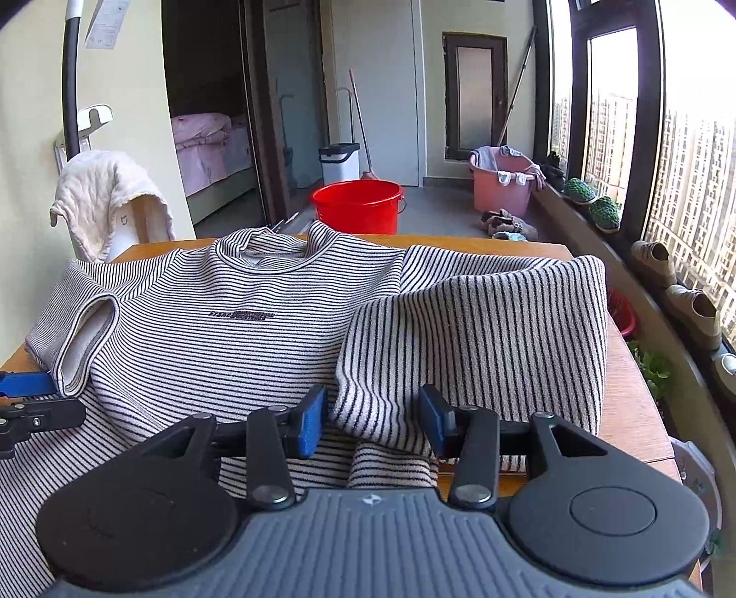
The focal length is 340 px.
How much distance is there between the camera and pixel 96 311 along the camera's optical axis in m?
0.19

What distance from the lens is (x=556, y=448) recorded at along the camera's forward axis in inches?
2.67

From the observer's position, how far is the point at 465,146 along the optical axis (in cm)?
219.5

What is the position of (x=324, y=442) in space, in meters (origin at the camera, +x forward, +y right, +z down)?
(0.155, -0.023, 0.062)

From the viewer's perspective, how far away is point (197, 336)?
0.23 m

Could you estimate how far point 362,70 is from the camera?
1922 millimetres

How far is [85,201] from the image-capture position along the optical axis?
1.139 feet

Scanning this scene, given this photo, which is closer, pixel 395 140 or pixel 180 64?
pixel 180 64

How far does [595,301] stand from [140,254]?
1.665 feet

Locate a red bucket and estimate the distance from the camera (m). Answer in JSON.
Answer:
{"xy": [359, 205], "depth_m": 1.098}

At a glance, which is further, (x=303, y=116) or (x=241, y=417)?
(x=303, y=116)

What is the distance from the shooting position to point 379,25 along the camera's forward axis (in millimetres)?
1714

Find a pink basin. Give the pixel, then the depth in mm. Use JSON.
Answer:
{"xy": [500, 198], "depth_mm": 1713}

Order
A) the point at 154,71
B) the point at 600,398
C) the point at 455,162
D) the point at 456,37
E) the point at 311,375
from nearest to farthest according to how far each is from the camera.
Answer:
the point at 600,398 < the point at 311,375 < the point at 154,71 < the point at 456,37 < the point at 455,162

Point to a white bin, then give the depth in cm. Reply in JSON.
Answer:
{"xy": [341, 163], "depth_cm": 183.0}

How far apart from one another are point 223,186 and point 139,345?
2.19 m

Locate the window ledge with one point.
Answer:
(647,299)

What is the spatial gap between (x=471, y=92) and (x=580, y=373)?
2.45 metres

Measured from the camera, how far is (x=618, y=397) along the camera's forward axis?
0.551 feet

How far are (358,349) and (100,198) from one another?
1.564ft

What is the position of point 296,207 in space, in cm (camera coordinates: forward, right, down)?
(192.8, -43.8, -61.6)
